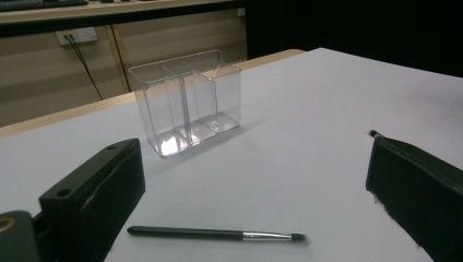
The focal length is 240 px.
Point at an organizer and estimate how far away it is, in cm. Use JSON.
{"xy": [187, 90], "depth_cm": 27.2}
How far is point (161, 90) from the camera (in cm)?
25.3
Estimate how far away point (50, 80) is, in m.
1.210
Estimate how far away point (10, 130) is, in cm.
41.0
